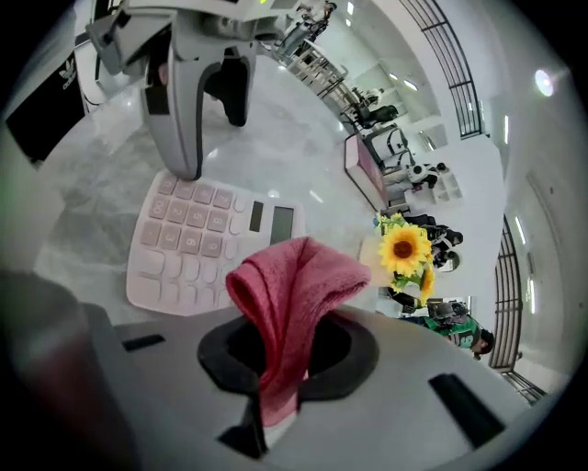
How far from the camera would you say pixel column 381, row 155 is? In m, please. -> about 3.023 m
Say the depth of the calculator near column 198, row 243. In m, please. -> about 0.101 m
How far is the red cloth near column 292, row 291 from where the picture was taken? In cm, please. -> about 8.2 cm
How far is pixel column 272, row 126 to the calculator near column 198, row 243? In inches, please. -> about 8.5 in
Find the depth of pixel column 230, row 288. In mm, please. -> about 74 mm
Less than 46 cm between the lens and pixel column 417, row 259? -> yep
